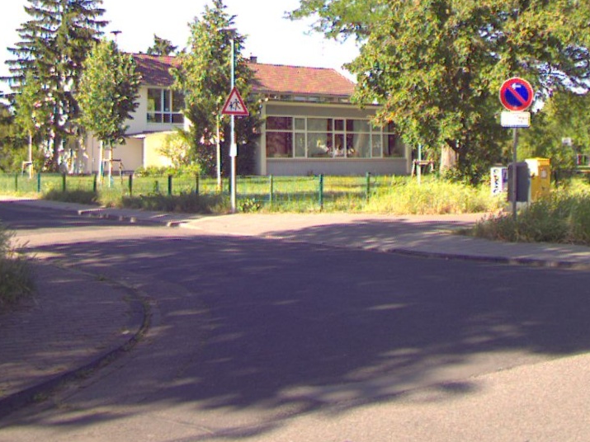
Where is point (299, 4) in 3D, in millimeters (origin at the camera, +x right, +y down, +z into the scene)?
(234, -9912, 38139)

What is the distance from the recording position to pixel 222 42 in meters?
30.2

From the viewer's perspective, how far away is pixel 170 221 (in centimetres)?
1894

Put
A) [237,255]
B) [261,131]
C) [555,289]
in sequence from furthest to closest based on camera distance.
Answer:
[261,131] → [237,255] → [555,289]

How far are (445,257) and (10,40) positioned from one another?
190ft

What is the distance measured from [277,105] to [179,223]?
96.8 feet

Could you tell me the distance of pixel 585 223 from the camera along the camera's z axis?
47.7 ft

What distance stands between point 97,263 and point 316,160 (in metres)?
37.9

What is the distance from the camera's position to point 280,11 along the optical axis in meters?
38.6

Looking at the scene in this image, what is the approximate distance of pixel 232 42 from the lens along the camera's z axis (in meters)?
30.8

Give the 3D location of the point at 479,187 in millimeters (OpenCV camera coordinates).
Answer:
(4686, -871, 21504)

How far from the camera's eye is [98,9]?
65.0 metres

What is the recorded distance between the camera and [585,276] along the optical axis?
1028cm

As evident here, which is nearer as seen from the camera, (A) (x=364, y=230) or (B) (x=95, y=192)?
(A) (x=364, y=230)

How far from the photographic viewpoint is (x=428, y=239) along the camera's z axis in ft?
47.2

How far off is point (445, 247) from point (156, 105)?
57.1 metres

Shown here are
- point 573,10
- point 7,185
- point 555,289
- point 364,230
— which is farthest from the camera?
point 7,185

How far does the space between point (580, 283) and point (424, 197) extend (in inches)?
437

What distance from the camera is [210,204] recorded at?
21428 millimetres

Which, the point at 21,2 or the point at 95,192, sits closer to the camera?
the point at 95,192

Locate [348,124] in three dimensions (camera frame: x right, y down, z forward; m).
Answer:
(3.22, -5.73, 50.47)

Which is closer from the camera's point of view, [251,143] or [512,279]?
[512,279]

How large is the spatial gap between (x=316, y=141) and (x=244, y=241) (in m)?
35.9
